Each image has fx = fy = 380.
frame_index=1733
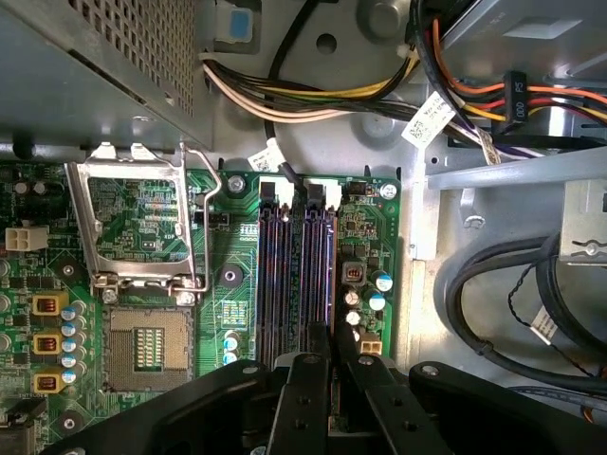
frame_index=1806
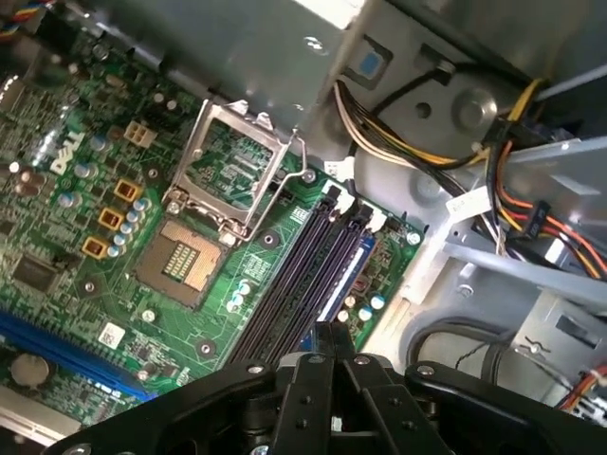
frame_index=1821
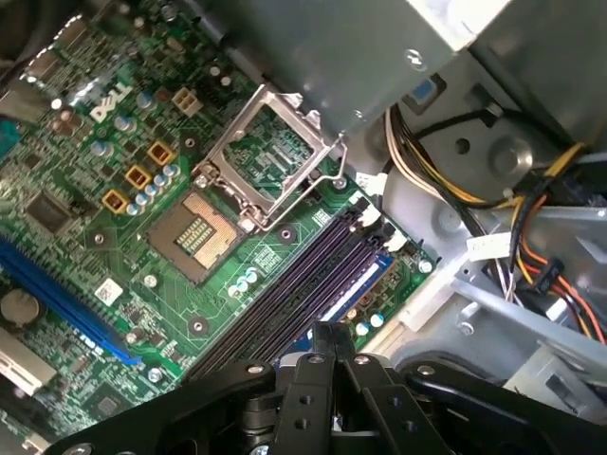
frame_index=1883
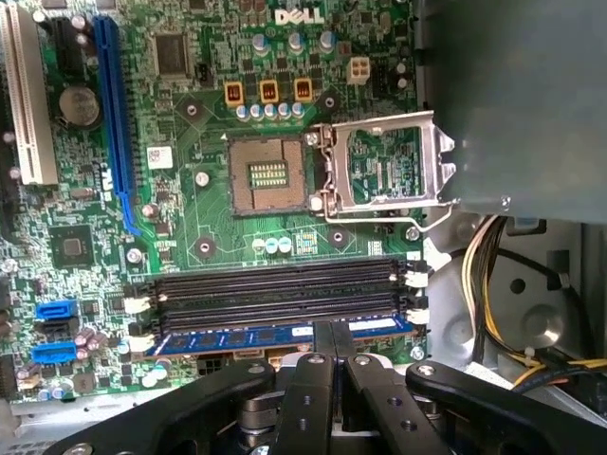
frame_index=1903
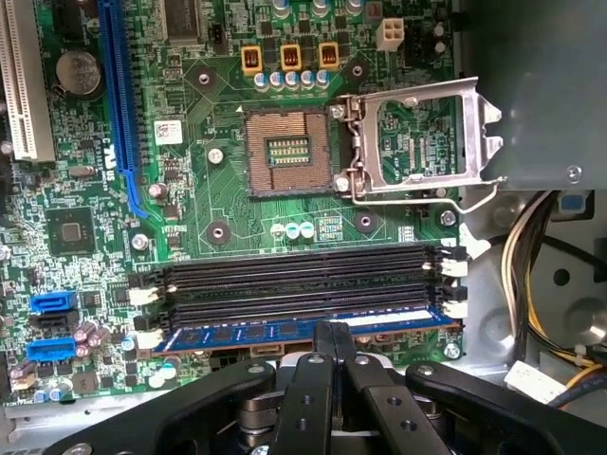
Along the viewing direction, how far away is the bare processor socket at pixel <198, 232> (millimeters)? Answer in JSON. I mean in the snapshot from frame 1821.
{"estimate_mm": 215}
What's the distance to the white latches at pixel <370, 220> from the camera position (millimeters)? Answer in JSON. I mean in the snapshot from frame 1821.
{"estimate_mm": 203}
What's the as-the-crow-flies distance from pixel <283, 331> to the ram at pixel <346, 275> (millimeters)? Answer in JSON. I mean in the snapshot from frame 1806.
{"estimate_mm": 52}
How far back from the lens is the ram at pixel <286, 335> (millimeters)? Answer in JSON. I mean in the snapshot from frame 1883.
{"estimate_mm": 194}
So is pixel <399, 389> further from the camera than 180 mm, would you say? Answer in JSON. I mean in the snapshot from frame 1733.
{"estimate": false}
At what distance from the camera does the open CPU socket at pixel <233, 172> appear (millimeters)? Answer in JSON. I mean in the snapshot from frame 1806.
{"estimate_mm": 213}
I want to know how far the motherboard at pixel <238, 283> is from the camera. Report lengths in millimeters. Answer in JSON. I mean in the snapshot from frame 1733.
{"estimate_mm": 178}
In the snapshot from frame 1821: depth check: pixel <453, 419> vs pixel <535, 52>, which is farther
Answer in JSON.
{"estimate": "pixel <535, 52>"}
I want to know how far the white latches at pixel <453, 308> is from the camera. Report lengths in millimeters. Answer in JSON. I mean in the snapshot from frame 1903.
{"estimate_mm": 183}
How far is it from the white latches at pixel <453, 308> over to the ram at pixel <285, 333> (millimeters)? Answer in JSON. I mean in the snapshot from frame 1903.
{"estimate_mm": 83}
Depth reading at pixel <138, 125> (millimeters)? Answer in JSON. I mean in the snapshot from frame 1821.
{"estimate_mm": 207}
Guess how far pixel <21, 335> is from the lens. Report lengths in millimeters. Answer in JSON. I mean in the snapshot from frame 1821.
{"estimate_mm": 213}
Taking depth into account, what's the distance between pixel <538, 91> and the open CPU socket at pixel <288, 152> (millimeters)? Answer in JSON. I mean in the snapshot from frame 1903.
{"estimate_mm": 108}
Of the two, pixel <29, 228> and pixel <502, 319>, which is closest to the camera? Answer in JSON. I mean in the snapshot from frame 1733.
{"estimate": "pixel <29, 228>"}
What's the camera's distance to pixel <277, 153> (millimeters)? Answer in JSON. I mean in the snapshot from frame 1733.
{"estimate_mm": 173}
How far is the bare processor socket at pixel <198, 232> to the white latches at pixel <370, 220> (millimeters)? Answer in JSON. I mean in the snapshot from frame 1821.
{"estimate_mm": 97}
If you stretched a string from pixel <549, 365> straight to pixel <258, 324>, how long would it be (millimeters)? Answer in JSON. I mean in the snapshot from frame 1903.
{"estimate_mm": 160}
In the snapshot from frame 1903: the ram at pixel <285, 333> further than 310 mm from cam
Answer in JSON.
{"estimate": false}
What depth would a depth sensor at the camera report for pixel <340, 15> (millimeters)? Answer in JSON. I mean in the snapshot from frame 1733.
{"estimate_mm": 181}
